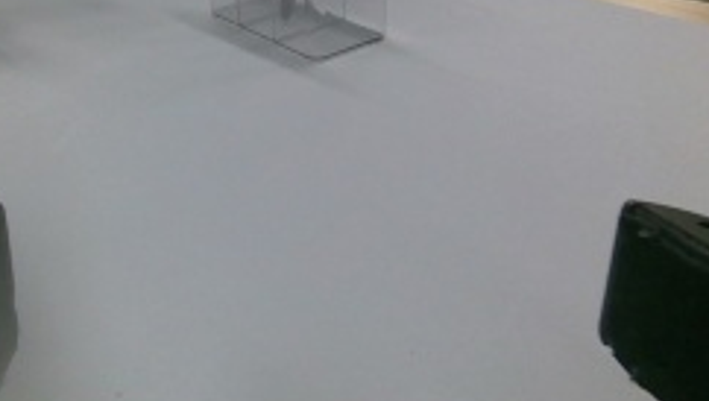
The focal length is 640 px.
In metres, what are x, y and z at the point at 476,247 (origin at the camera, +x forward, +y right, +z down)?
(0.240, 0.042, 0.017)

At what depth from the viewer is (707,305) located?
7.0cm

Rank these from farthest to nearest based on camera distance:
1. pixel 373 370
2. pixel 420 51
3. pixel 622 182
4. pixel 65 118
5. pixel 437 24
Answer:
pixel 437 24 > pixel 420 51 > pixel 65 118 > pixel 622 182 > pixel 373 370

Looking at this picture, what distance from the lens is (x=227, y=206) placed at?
26.3 centimetres

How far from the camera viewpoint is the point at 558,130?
1.014ft

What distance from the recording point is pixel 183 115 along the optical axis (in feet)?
1.078

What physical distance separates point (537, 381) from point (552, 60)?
0.229 m

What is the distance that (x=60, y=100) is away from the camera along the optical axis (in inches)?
13.70

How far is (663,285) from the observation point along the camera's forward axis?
0.245 feet

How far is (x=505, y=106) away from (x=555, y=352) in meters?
0.158

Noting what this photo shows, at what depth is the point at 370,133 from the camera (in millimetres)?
309

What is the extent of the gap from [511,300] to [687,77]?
20.2cm

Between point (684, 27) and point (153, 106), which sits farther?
point (684, 27)

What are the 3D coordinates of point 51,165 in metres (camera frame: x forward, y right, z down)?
(0.291, -0.147, -0.017)

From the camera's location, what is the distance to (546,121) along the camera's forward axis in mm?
316

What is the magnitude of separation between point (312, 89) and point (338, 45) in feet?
0.164

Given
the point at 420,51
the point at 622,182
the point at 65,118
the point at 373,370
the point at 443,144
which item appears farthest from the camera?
the point at 420,51

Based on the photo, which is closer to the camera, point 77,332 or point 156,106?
point 77,332

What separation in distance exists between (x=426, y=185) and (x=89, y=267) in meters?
0.140

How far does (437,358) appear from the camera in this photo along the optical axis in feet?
0.649

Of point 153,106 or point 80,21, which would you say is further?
point 80,21

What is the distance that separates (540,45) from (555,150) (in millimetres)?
118

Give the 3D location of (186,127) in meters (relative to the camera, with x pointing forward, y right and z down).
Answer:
(0.318, -0.087, -0.038)
